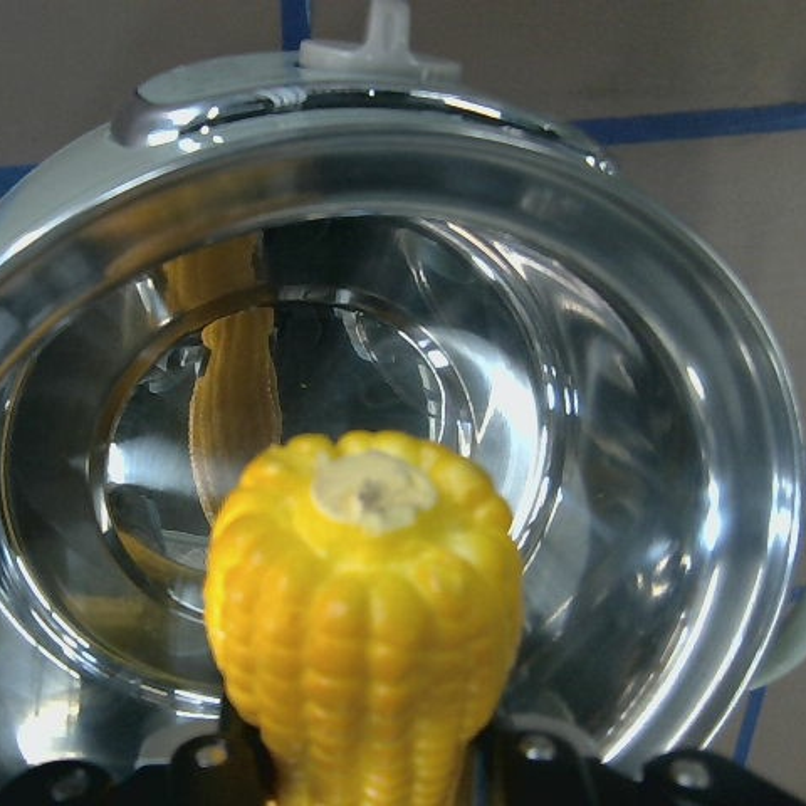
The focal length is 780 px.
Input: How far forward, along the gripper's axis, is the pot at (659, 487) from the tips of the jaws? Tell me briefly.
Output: The pot: 6.8 cm.
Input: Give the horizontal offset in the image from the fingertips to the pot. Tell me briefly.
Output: About 9.5 cm right.
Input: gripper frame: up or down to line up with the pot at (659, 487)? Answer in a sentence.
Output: Go up.
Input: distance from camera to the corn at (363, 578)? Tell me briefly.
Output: 10.5 cm, roughly.
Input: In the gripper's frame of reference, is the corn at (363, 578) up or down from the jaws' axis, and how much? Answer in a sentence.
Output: Jog 4.0 cm up.
